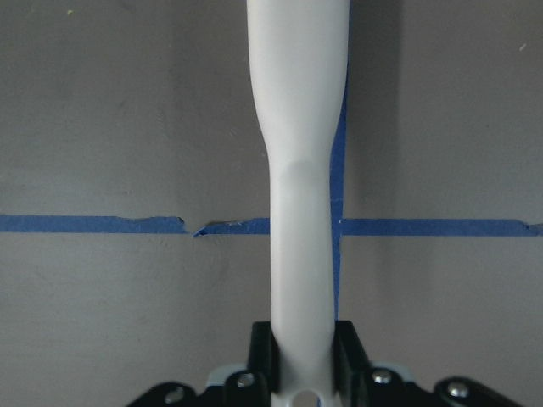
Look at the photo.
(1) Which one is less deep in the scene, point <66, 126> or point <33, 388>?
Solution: Point <66, 126>.
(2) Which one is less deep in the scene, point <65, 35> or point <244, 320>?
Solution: Point <65, 35>.
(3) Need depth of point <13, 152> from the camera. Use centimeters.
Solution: 21.3 cm.
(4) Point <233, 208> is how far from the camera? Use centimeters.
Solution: 21.8 cm.
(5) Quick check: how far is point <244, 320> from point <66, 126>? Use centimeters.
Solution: 14.7 cm.
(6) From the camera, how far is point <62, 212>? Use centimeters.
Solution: 22.0 cm.
